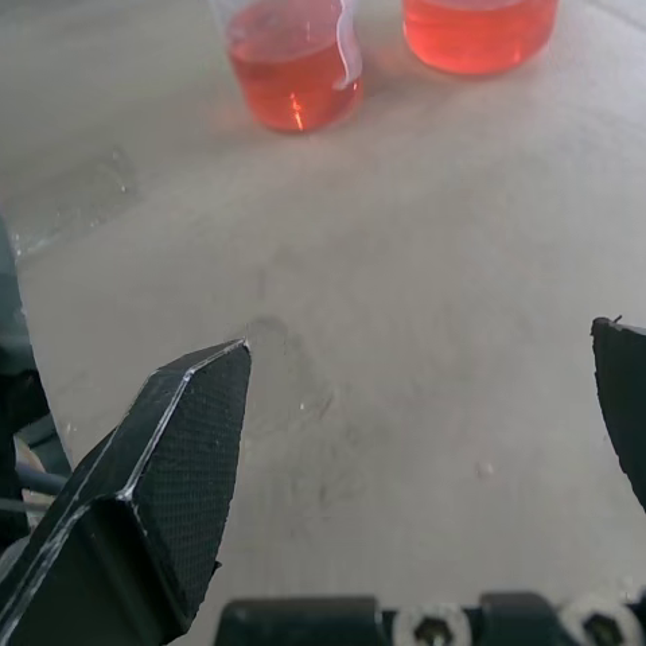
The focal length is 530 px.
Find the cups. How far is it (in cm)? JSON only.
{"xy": [296, 61], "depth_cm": 24.4}
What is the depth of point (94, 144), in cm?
28.9
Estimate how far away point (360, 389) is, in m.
0.194
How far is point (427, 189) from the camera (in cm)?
24.4
